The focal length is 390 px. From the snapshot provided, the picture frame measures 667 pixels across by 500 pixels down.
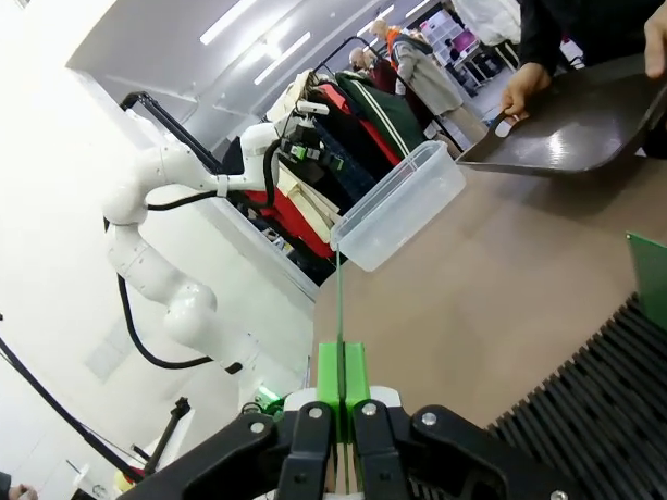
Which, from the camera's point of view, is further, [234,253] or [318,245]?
[318,245]

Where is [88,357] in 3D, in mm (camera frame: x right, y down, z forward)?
(-1576, 680, 2125)

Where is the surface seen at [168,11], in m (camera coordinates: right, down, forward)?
(-1.115, -1.615, 2.148)

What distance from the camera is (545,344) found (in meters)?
0.31

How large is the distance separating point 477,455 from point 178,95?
405.7 cm

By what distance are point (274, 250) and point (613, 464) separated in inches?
89.66

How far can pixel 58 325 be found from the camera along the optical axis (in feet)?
6.82

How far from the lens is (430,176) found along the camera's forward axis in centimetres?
75.5

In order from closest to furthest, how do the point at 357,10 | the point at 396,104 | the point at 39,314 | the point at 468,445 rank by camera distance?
the point at 468,445 < the point at 396,104 < the point at 39,314 < the point at 357,10

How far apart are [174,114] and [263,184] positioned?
135.66 inches

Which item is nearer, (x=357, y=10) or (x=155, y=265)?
(x=155, y=265)

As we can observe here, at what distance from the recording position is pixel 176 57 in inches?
111.39

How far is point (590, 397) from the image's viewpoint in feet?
0.72

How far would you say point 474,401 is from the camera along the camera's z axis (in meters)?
0.32

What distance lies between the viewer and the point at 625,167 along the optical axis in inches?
15.03

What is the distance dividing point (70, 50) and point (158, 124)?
0.76 m

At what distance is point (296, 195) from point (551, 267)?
67.44 inches

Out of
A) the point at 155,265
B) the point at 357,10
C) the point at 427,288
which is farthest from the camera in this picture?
the point at 357,10

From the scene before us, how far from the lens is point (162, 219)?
1918 millimetres

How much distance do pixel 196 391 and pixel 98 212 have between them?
1186 mm

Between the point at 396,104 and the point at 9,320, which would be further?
the point at 9,320

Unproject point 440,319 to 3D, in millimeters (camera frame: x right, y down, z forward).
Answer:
(137, 88, 488)

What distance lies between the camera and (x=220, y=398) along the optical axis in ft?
7.04
